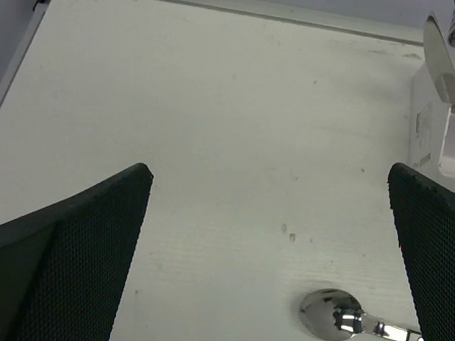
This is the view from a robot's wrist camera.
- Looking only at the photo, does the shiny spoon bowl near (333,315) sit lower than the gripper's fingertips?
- Yes.
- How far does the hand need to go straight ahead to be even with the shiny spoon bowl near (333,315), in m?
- 0.022 m from the fingertips.
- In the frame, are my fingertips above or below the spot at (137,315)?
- The fingertips appear above the spot at (137,315) in the frame.
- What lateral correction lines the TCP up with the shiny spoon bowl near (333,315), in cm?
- Roughly 4.8 cm right.
